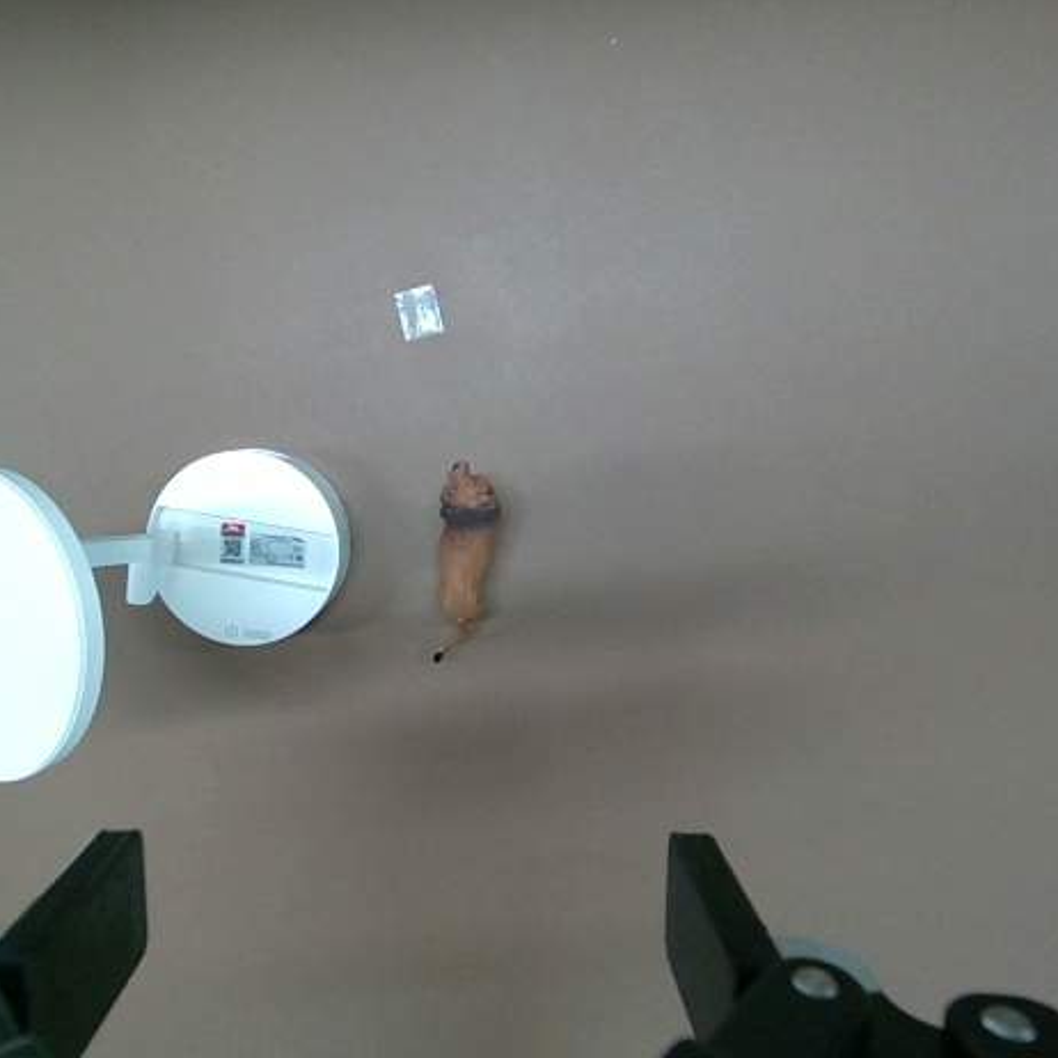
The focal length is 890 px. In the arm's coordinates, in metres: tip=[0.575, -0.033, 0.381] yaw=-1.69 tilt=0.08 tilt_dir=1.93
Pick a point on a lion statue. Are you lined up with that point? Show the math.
Lion statue: pixel (463, 566)
Spot straight below the gripper: (489, 552)
Error right in the picture: about -0.015 m
Error up in the picture: about -0.008 m
Picture right, in the arm's axes = (cos(yaw), sin(yaw)) = (cos(-1.69), sin(-1.69)) = (-0.119, -0.993)
Picture up, in the arm's axes = (-sin(yaw), cos(yaw)) = (0.993, -0.119)
Move = error right * picture right + error up * picture up = -0.015 * (-0.119, -0.993) + (-0.008) * (0.993, -0.119) = (-0.006, 0.016) m
Goal = tip + move = (0.575, -0.033) + (-0.006, 0.016) = (0.569, -0.017) m
Length of the move = sqrt((-0.006)^2 + 0.016^2) = 0.017 m
Lined up (within 0.02 m)? 0.017 < 0.02, so yes
